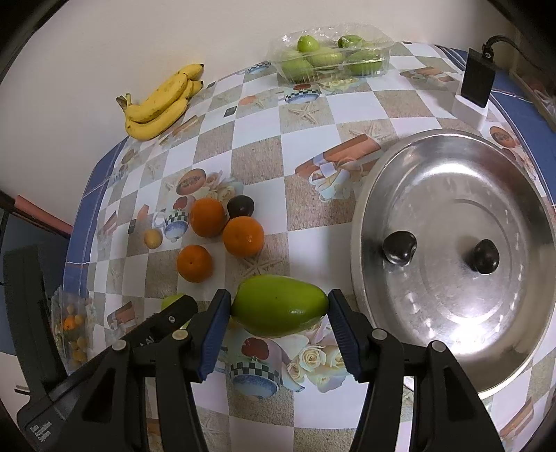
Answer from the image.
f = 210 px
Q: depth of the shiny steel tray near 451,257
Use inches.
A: about 5.4 in
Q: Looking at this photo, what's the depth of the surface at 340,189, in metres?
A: about 0.190 m
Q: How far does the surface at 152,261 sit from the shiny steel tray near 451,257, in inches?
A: about 13.3 in
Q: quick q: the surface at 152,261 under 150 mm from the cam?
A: no
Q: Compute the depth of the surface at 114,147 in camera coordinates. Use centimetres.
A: about 47.6 cm
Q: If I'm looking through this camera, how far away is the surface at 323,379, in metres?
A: about 0.144 m
